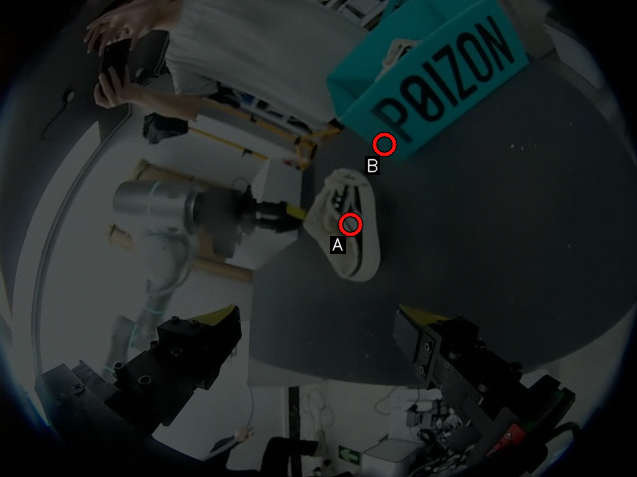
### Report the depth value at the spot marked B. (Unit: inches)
13

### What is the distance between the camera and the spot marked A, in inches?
14

